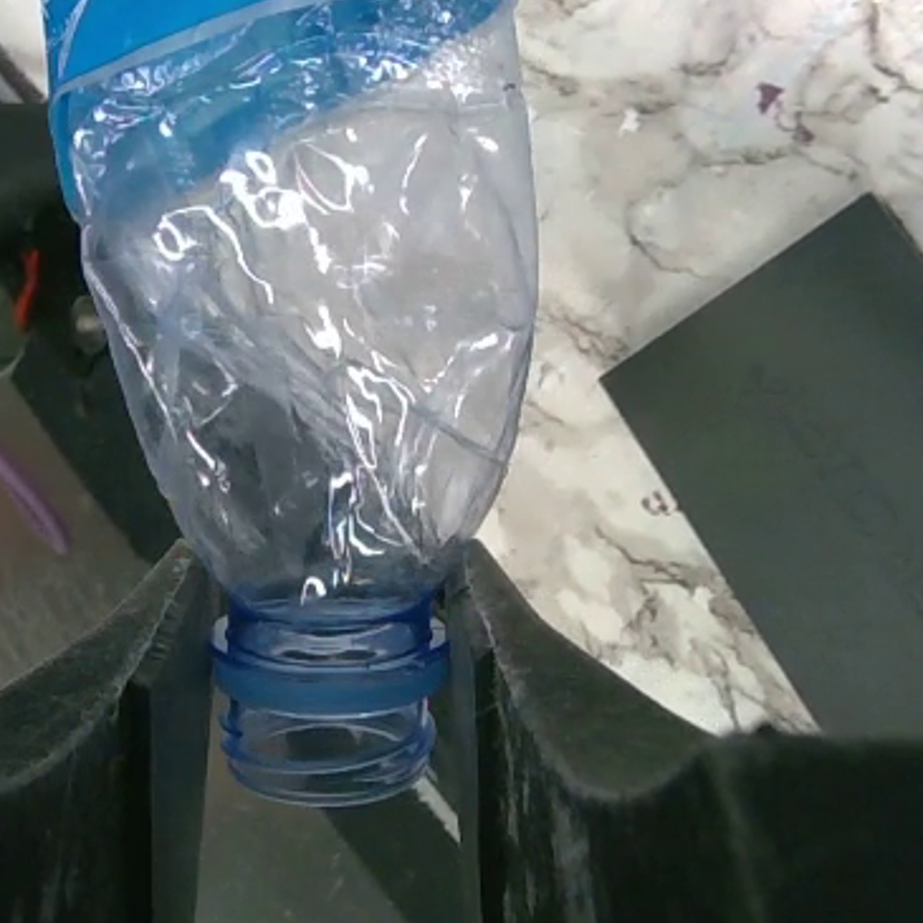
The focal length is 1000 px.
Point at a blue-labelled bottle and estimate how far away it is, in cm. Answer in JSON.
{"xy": [289, 120], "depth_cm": 11.1}
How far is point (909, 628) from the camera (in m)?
0.289
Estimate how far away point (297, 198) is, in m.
0.112
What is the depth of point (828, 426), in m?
0.293
